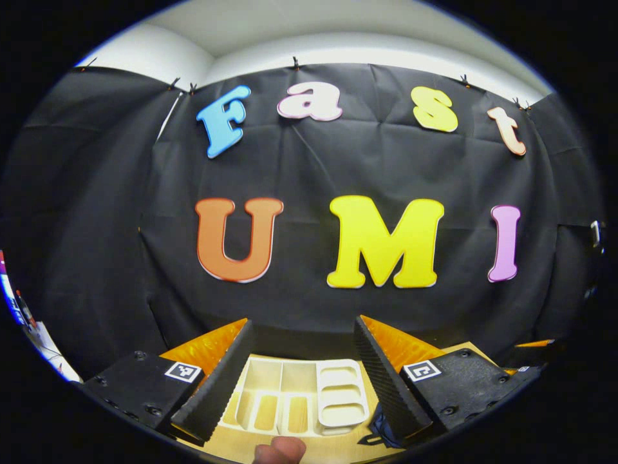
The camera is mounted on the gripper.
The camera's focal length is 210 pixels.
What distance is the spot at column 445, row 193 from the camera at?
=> 47.9 centimetres
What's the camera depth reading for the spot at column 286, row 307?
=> 56.0 centimetres
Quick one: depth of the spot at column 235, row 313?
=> 58.3 centimetres
